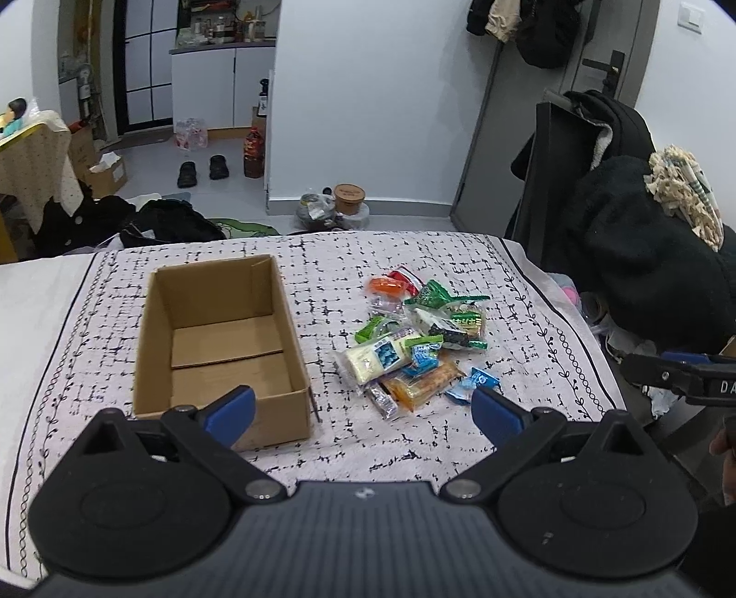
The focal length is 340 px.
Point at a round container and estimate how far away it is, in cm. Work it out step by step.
Location: (348, 196)
Edges: (335, 199), (364, 199)
Apparent span = 364 - 335 = 29 px
True span: about 12.2 cm
Distance from the camera = focal length * true span / apparent span = 340 * 12.2 / 29 = 143.0 cm
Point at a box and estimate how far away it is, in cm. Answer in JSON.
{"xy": [215, 324], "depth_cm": 42.4}
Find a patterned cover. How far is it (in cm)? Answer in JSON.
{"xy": [545, 358], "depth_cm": 44.4}
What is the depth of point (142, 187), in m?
1.603
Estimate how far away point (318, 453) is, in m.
0.298
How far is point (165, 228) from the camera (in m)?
1.012
